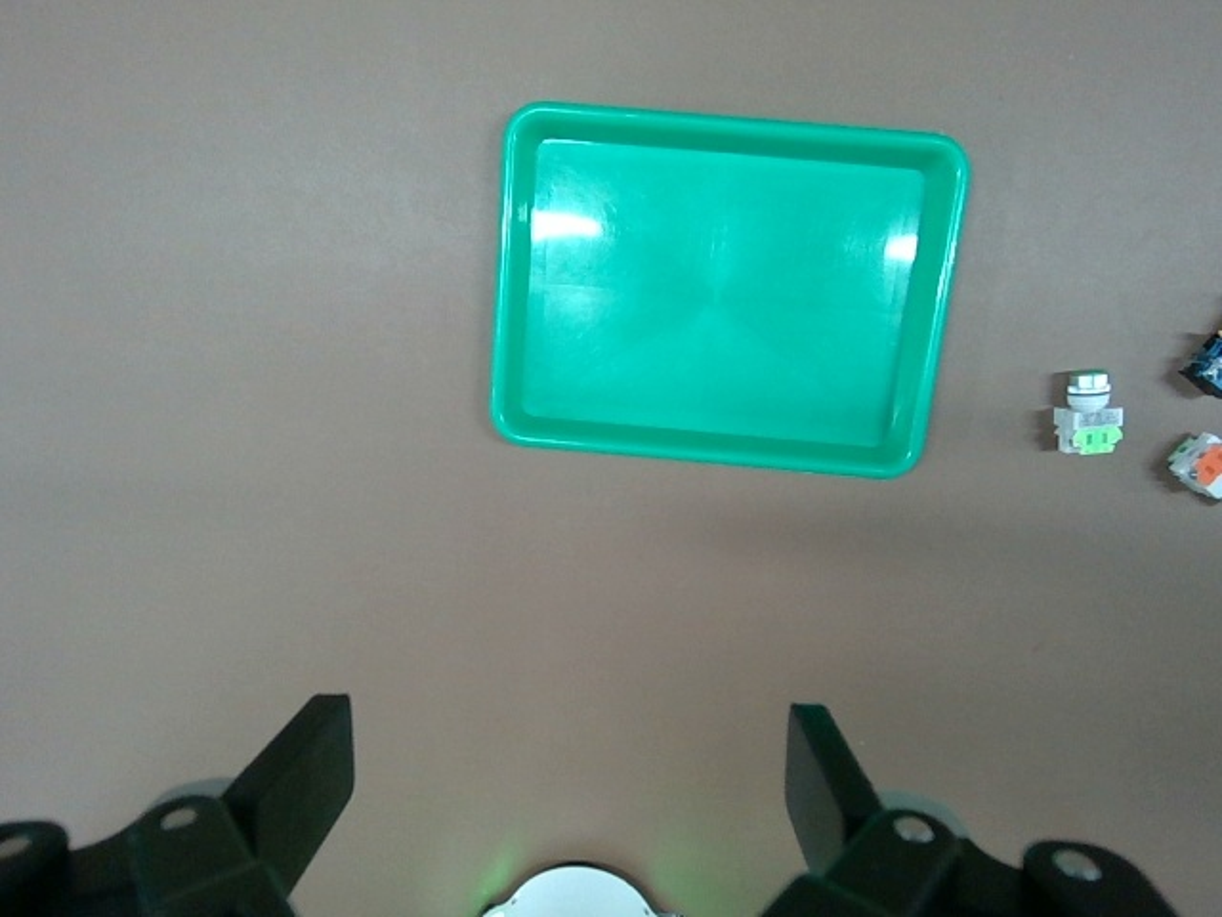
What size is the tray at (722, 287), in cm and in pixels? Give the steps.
True span ≈ 33.4 cm
Edges: (501, 272), (946, 309)
Span in pixels = √((946 − 501)² + (309 − 272)²) = 447 px
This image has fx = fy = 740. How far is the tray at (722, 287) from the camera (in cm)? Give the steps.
Depth = focal length × true span / span in pixels = 740 × 33.4 / 447 = 55.3 cm
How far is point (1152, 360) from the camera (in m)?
0.576
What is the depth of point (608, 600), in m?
0.636
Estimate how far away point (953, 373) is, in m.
0.583
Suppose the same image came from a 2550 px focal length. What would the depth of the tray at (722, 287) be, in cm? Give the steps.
Depth = focal length × true span / span in pixels = 2550 × 33.4 / 447 = 190.5 cm
